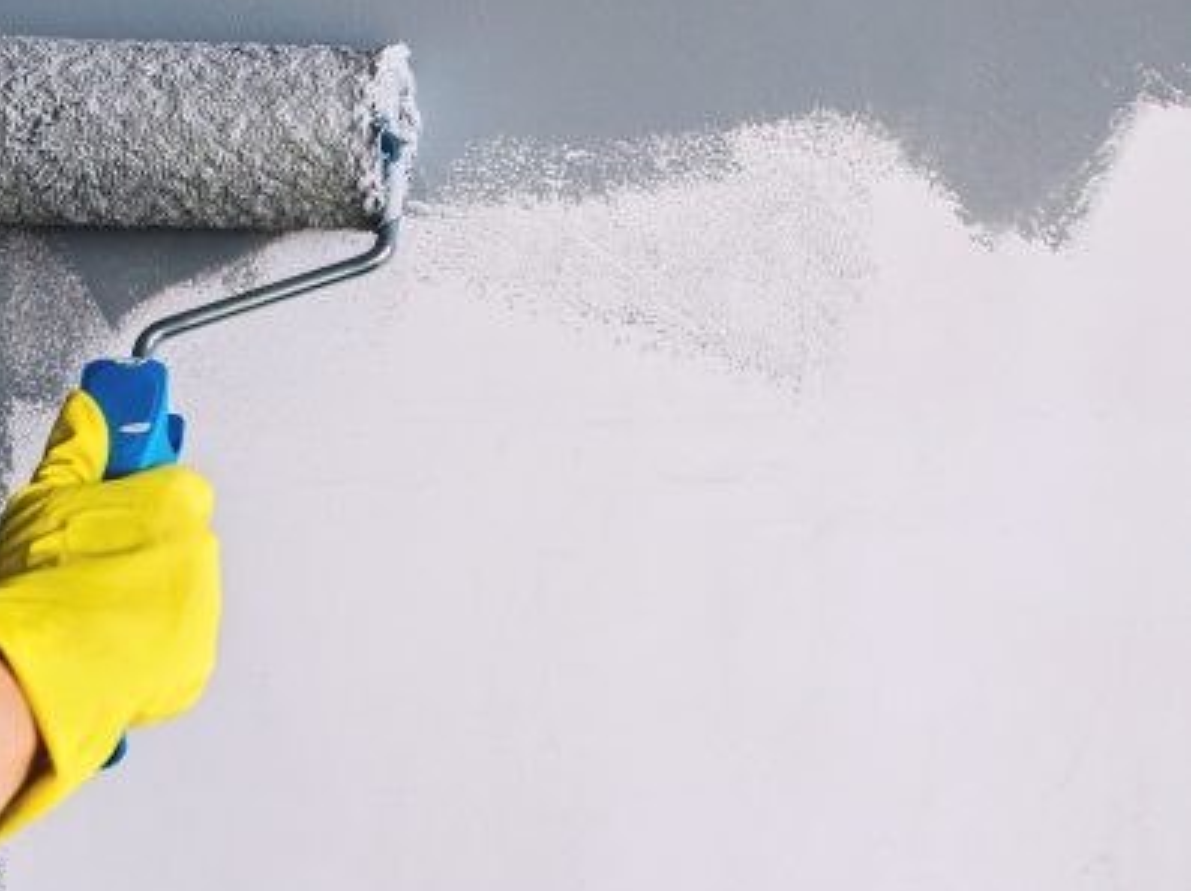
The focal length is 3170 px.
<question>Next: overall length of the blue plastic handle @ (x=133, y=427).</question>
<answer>My estimate is 0.16 m.</answer>
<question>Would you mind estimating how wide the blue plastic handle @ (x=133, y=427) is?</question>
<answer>Around 0.03 m, I'd say.</answer>
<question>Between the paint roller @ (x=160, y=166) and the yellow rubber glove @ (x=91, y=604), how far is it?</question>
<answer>About 0.22 m, straight-line.</answer>
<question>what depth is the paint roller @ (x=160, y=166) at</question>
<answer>Its depth is about 1.33 m.</answer>
